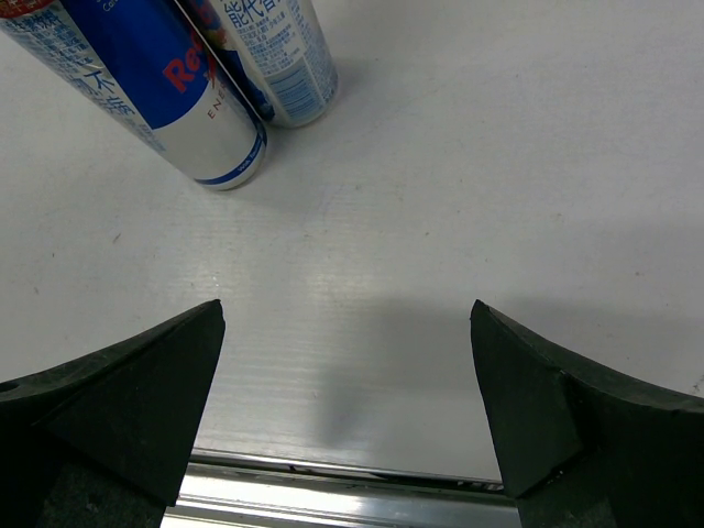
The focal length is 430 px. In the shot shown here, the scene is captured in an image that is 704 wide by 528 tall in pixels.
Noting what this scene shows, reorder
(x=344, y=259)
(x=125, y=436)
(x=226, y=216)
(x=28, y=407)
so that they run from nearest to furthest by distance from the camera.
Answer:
1. (x=28, y=407)
2. (x=125, y=436)
3. (x=344, y=259)
4. (x=226, y=216)

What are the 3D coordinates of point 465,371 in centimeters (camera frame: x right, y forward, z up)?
(4.7, 19.6, -5.0)

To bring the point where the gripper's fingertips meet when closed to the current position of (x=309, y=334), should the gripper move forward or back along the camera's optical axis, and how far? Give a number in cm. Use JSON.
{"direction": "forward", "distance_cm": 6.6}

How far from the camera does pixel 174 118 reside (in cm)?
18.3

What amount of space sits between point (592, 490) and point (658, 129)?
0.199 meters

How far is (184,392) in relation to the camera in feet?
0.387

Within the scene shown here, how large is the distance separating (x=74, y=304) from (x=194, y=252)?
0.260 ft

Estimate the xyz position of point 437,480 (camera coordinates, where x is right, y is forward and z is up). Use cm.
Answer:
(3.3, 18.7, -9.5)

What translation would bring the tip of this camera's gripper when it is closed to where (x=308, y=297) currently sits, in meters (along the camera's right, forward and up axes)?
(-0.021, 0.071, 0.000)

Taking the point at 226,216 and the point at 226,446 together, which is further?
the point at 226,216

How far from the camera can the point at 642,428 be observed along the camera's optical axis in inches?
2.30

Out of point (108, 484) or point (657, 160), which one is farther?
point (657, 160)

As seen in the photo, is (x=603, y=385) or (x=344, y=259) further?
(x=344, y=259)

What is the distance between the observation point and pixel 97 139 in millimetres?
277

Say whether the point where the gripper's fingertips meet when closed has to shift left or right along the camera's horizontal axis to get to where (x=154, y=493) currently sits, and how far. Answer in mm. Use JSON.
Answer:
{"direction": "left", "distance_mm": 44}

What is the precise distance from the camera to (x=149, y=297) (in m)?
0.239

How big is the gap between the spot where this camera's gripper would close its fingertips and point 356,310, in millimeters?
64

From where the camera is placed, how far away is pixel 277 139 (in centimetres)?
24.8

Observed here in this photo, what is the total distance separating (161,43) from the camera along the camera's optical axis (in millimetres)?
158

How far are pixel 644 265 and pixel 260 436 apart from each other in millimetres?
194

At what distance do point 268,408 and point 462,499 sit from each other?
9.7cm

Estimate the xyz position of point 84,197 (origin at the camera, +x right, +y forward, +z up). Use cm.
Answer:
(-17.2, 26.6, 4.0)

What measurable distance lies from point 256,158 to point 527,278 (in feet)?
0.498

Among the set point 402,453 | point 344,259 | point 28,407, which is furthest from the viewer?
point 344,259

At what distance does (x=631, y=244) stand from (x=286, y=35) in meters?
0.181

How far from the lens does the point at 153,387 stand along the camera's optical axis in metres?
0.101

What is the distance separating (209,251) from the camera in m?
0.238
